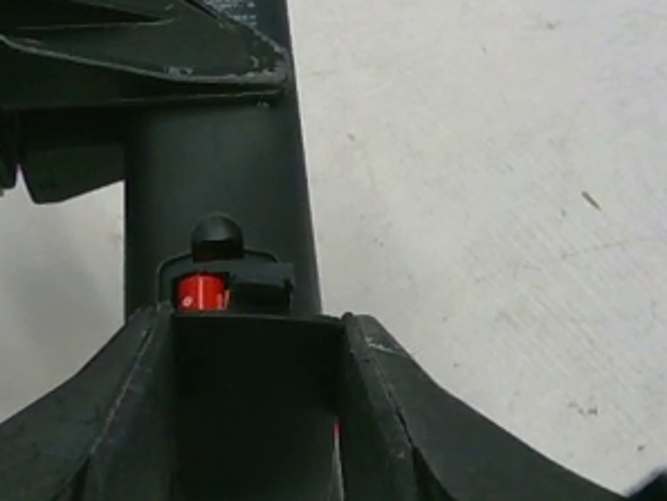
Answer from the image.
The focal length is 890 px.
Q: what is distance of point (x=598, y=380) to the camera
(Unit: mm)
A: 394 mm.
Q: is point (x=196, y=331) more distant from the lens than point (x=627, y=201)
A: No.
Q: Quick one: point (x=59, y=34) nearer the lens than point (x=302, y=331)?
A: No.
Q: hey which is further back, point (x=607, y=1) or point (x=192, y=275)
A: Point (x=607, y=1).
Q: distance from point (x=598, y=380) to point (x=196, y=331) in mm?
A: 288 mm.
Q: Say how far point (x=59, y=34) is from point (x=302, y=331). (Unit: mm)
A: 121 mm.
